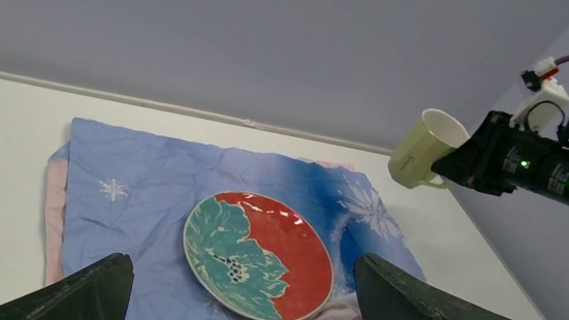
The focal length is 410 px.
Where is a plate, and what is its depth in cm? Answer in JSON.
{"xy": [254, 253], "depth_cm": 55.4}
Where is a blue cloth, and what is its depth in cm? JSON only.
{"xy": [137, 184], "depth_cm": 55.7}
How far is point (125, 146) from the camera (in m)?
0.598
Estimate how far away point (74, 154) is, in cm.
54.2
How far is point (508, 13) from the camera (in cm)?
75.9
